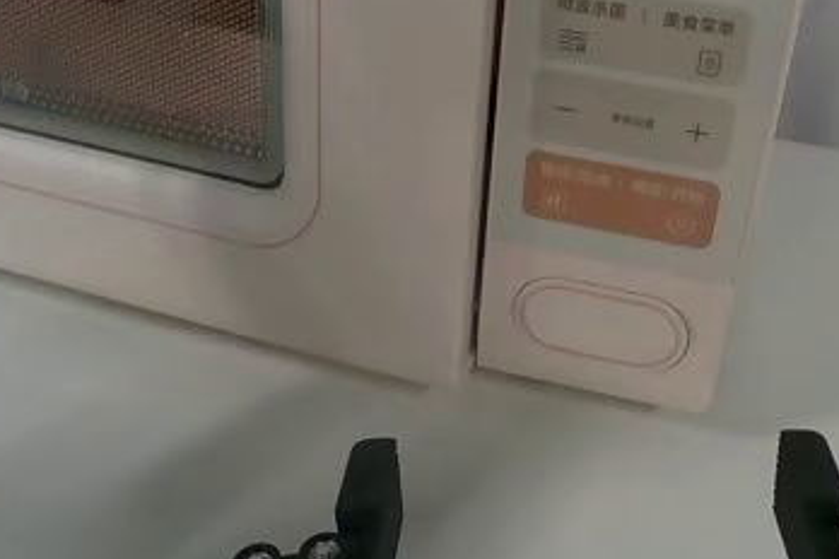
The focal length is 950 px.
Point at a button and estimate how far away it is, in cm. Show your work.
Position in the image: (599, 326)
Endpoints: (514, 304), (688, 343)
Size in the image = sqrt((688 - 514)^2 + (343 - 304)^2) = 178 px
Physical size ≈ 5.8 cm
Distance = focal length * physical size / size in the image = 950 * 5.8 / 178 = 31.0 cm
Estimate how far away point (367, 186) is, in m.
0.308
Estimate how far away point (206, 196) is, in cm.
32.5
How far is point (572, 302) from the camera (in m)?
0.308
